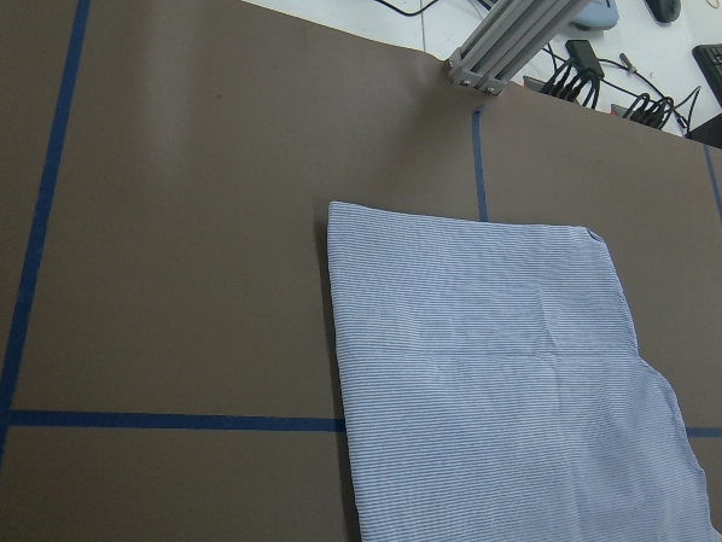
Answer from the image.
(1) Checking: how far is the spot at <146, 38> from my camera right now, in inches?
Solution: 19.5 inches.
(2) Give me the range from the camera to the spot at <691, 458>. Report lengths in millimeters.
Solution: 584 millimeters.
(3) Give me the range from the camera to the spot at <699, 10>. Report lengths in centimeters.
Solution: 115.3 centimeters.
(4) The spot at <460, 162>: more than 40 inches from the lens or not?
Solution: No.
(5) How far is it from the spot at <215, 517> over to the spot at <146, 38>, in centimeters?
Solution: 40.2 centimeters.
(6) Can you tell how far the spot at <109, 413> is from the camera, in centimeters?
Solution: 38.6 centimeters.
